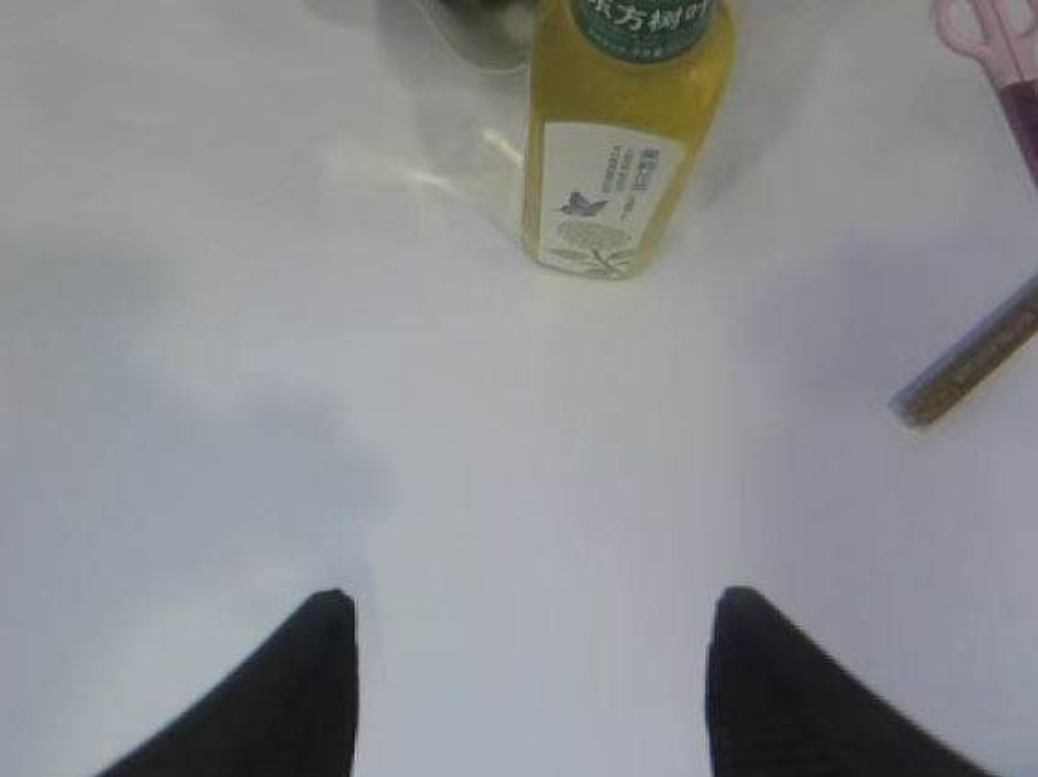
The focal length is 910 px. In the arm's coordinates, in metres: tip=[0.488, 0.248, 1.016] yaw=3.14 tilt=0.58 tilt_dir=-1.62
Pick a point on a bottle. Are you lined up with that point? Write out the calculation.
Bottle: pixel (627, 137)
Going straight down, the gripper lands at: (503, 625)
Error right in the picture ≈ 0.033 m
Error up in the picture ≈ 0.142 m
Picture right, in the arm's axes = (cos(yaw), sin(yaw)) = (cos(3.14), sin(3.14)) = (-1.000, 0.002)
Picture up, in the arm's axes = (-sin(yaw), cos(yaw)) = (-0.002, -1.000)
Move = error right * picture right + error up * picture up = 0.033 * (-1.000, 0.002) + 0.142 * (-0.002, -1.000) = (-0.033, -0.142) m
Target = tip + move = (0.488, 0.248) + (-0.033, -0.142) = (0.455, 0.106) m
Length of the move = sqrt((-0.033)^2 + (-0.142)^2) = 0.146 m
Lined up (within 0.02 m)? 0.146 >= 0.02, so no
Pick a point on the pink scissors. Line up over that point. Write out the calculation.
Pink scissors: pixel (1022, 91)
Going straight down, the gripper lands at: (503, 625)
Error right in the picture ≈ 0.227 m
Error up in the picture ≈ 0.232 m
Picture right, in the arm's axes = (cos(yaw), sin(yaw)) = (cos(3.14), sin(3.14)) = (-1.000, 0.002)
Picture up, in the arm's axes = (-sin(yaw), cos(yaw)) = (-0.002, -1.000)
Move = error right * picture right + error up * picture up = 0.227 * (-1.000, 0.002) + 0.232 * (-0.002, -1.000) = (-0.227, -0.232) m
Target = tip + move = (0.488, 0.248) + (-0.227, -0.232) = (0.261, 0.016) m
Length of the move = sqrt((-0.227)^2 + (-0.232)^2) = 0.325 m
Lined up before the move (within 0.02 m)? 0.325 >= 0.02, so no
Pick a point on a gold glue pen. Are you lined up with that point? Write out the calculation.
Gold glue pen: pixel (1007, 333)
Going straight down, the gripper lands at: (503, 625)
Error right in the picture ≈ 0.207 m
Error up in the picture ≈ 0.119 m
Picture right, in the arm's axes = (cos(yaw), sin(yaw)) = (cos(3.14), sin(3.14)) = (-1.000, 0.002)
Picture up, in the arm's axes = (-sin(yaw), cos(yaw)) = (-0.002, -1.000)
Move = error right * picture right + error up * picture up = 0.207 * (-1.000, 0.002) + 0.119 * (-0.002, -1.000) = (-0.207, -0.119) m
Target = tip + move = (0.488, 0.248) + (-0.207, -0.119) = (0.281, 0.129) m
Length of the move = sqrt((-0.207)^2 + (-0.119)^2) = 0.239 m
Lined up (within 0.02 m)? 0.239 >= 0.02, so no
